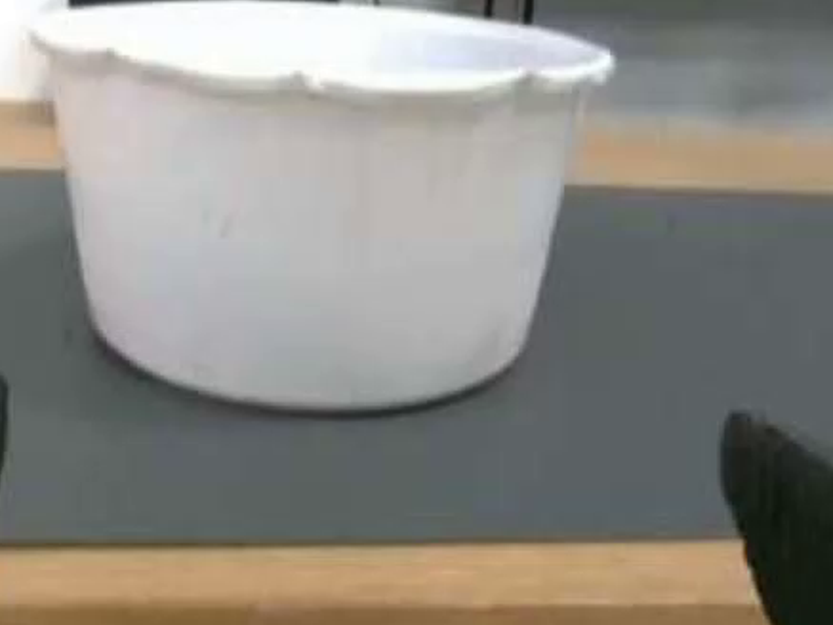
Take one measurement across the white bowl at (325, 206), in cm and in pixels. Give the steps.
Real size ≈ 18.6 cm
Endpoints: (71, 195), (555, 217)
Apparent size = sqrt((555 - 71)^2 + (217 - 195)^2) = 484 px
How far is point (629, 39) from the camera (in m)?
3.078
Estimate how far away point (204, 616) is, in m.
0.283
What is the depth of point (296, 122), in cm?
30.2
